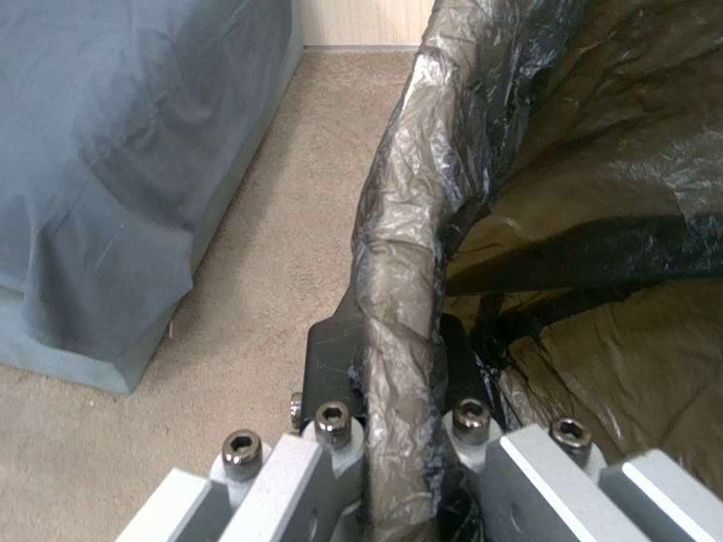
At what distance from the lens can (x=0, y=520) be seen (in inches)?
23.27

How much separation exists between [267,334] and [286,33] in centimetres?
49.2

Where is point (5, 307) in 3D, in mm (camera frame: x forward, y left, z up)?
(581, 450, -35)

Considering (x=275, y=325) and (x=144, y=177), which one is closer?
(x=144, y=177)

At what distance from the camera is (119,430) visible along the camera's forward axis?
2.125 feet

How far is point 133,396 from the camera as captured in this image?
26.58 inches

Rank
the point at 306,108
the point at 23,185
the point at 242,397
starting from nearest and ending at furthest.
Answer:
the point at 23,185 < the point at 242,397 < the point at 306,108

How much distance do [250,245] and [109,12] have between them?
0.333m

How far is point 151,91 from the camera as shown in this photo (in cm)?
58.2

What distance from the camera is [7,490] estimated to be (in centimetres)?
61.2

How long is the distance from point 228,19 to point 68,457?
0.534 metres

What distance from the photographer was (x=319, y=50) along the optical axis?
1143mm

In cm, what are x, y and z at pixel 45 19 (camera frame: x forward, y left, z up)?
(66.5, 45.5, 27.2)

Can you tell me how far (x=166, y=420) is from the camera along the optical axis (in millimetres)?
649

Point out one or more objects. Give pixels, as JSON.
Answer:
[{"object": "bag liner", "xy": [615, 168]}]

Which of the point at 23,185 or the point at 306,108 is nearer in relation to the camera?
the point at 23,185

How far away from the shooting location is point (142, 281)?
1.824ft

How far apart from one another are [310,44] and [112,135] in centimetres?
70.3
